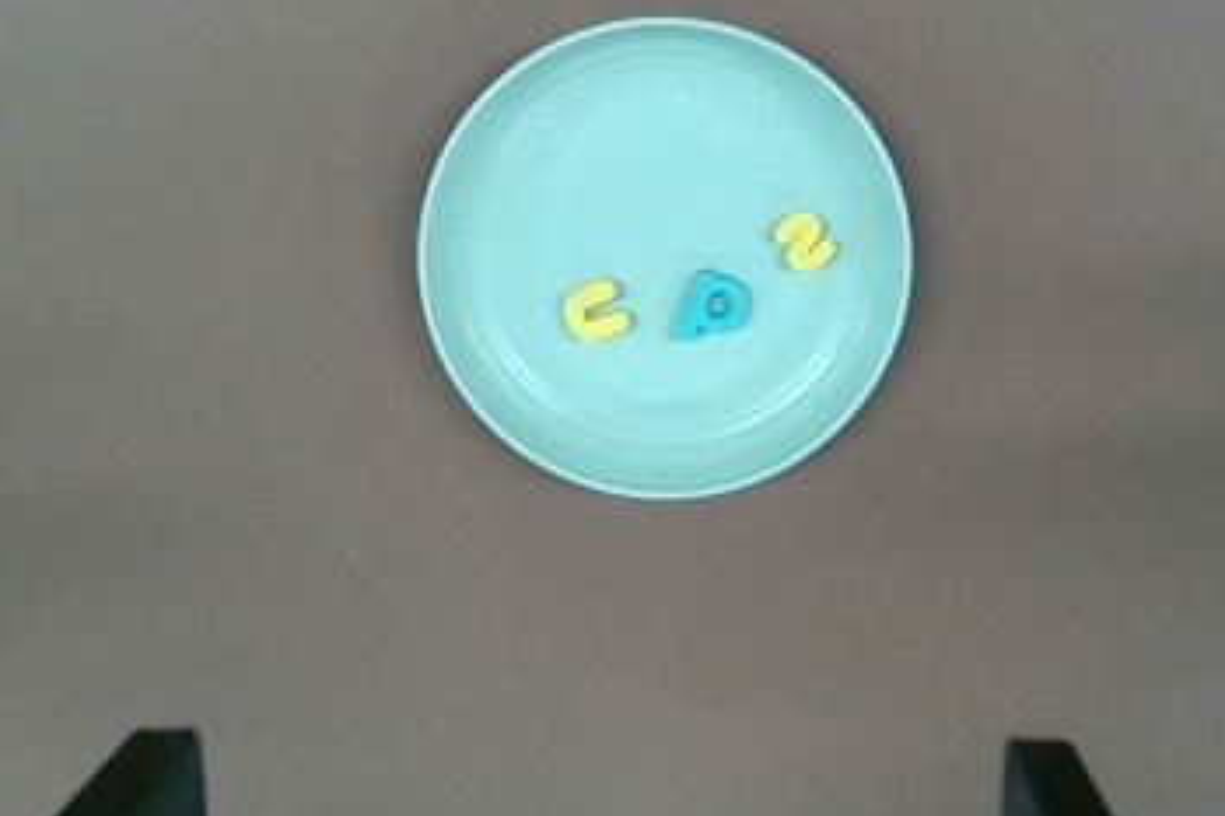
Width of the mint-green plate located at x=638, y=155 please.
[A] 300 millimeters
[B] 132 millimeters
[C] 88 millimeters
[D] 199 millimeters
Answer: D
